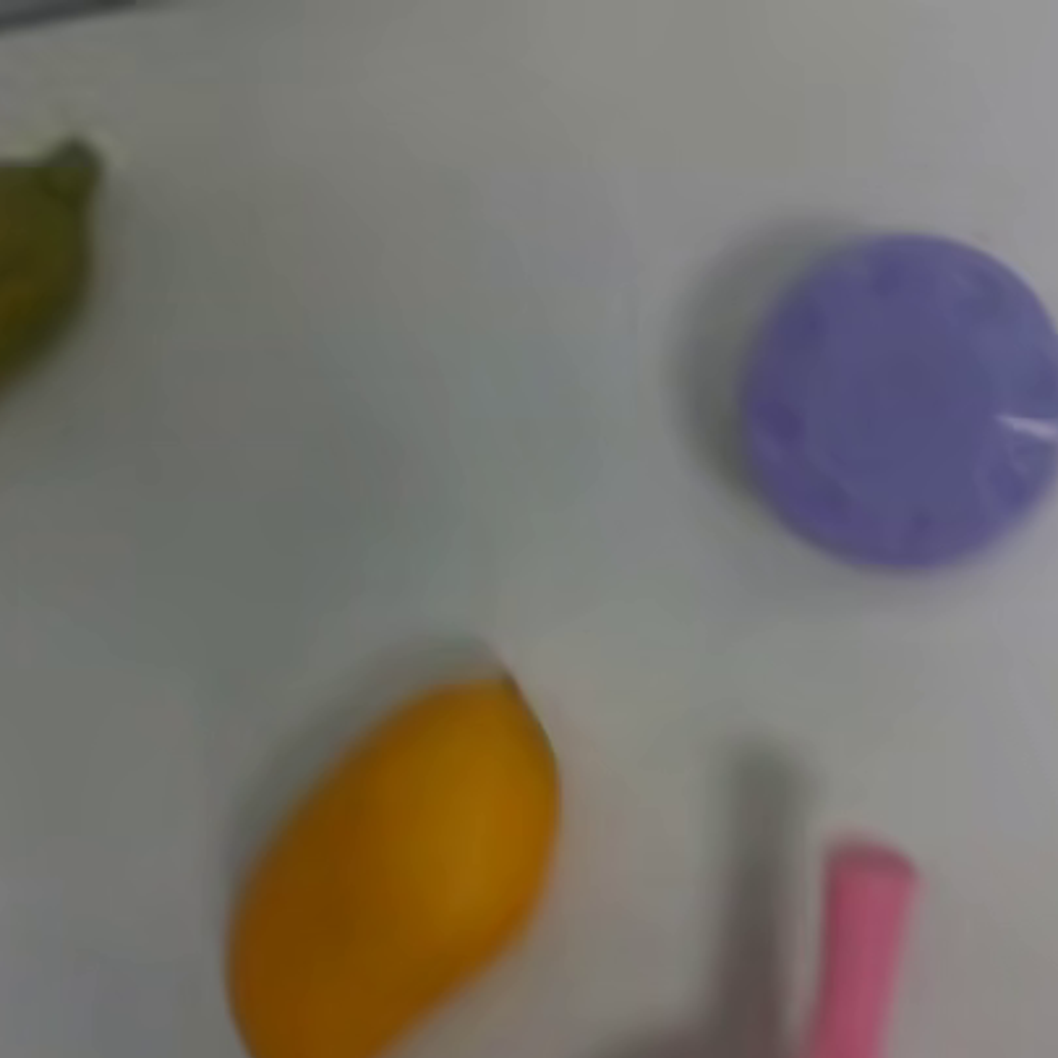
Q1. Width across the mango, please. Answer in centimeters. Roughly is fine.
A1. 7 cm

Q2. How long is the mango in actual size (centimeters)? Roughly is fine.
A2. 11 cm

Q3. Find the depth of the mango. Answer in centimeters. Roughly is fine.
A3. 40 cm

